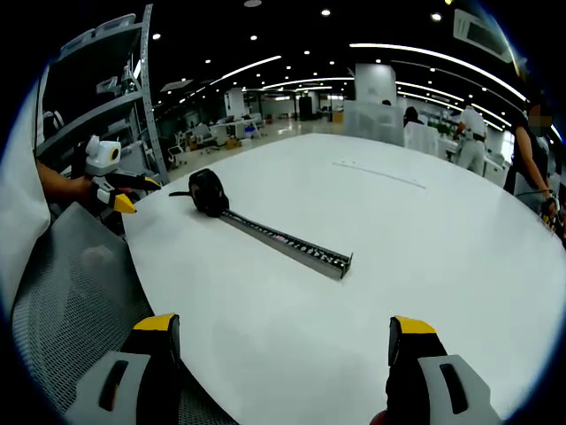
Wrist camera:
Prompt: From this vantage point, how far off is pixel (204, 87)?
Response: 442.8 cm

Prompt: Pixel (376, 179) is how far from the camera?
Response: 41.4 cm

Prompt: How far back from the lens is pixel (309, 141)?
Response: 78.8 cm

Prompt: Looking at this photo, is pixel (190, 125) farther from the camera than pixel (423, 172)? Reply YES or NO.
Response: YES

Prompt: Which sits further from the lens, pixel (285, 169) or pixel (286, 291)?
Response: pixel (285, 169)

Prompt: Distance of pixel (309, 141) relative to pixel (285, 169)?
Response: 38.4 cm

